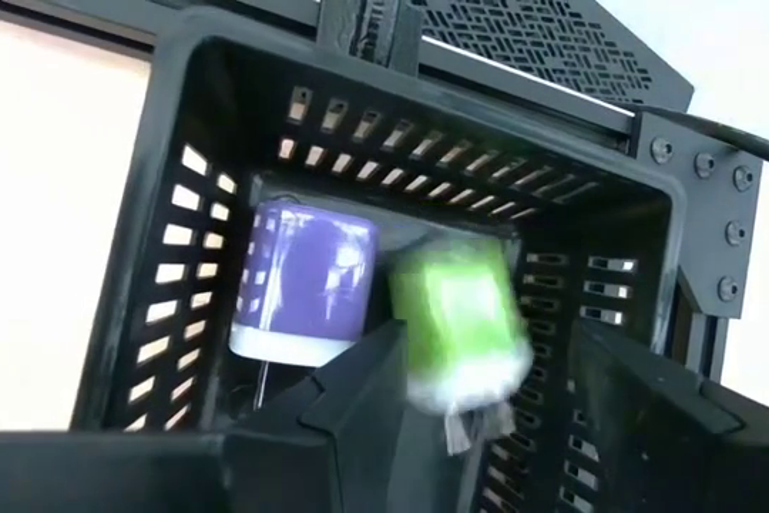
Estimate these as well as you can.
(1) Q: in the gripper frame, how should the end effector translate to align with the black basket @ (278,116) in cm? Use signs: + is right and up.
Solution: [-4.6, +5.0]
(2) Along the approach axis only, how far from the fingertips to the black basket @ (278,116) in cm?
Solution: 0.6
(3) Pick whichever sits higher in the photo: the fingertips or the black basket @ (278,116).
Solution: the black basket @ (278,116)
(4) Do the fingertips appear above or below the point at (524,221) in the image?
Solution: below
